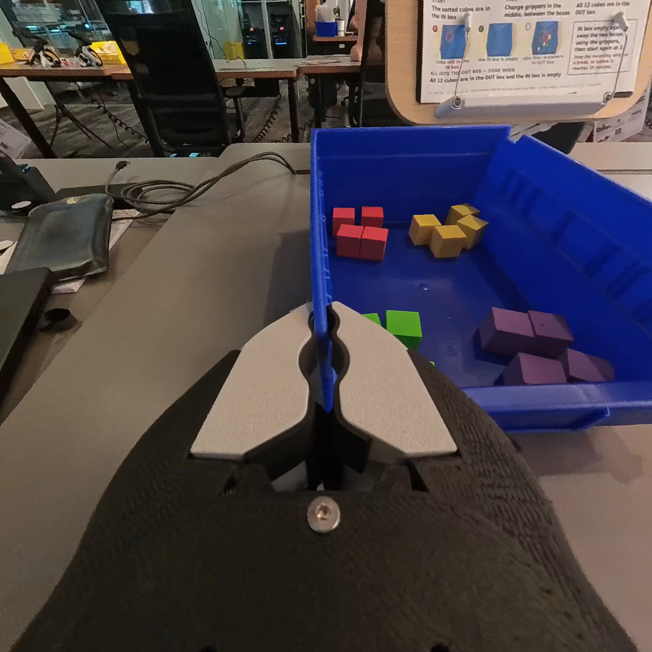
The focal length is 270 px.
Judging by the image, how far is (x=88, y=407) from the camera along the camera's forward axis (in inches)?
7.53

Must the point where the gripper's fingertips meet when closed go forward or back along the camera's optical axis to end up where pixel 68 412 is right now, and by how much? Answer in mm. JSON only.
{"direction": "forward", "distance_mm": 46}

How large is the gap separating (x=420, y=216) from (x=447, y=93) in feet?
0.535

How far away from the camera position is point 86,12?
426.0 cm

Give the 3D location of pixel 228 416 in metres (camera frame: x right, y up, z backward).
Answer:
(-0.026, -0.024, -0.072)

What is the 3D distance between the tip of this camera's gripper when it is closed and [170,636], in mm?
120

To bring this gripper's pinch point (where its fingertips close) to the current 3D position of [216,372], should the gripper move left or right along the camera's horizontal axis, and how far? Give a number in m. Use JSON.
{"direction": "left", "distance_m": 0.034}

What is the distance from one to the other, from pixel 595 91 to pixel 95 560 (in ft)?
1.925

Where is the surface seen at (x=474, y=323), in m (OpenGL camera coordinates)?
(0.130, 0.002, -0.239)

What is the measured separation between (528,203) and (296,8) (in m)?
6.891

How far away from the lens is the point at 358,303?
0.259 m

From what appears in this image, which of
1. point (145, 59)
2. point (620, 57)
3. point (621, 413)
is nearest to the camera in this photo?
point (621, 413)

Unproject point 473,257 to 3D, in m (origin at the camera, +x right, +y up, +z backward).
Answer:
(0.162, 0.075, -0.302)

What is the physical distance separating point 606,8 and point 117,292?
0.639 metres

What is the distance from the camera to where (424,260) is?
30.1 cm

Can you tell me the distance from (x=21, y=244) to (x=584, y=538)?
0.614m

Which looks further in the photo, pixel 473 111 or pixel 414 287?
pixel 473 111

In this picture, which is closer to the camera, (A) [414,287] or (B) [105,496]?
(B) [105,496]

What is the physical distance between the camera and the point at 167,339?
232 mm

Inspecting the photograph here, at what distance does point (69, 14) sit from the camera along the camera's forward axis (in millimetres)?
4116

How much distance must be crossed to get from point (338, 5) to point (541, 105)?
4.000 metres

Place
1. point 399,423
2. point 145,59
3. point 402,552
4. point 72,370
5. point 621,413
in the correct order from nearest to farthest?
point 402,552 → point 399,423 → point 621,413 → point 72,370 → point 145,59

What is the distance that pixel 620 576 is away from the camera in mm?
132

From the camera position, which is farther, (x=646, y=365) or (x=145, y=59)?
(x=145, y=59)

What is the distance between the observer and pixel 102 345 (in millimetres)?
228

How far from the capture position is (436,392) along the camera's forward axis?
0.079 metres

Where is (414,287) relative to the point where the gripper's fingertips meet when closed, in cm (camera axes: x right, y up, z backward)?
(8.8, 2.9, -12.9)
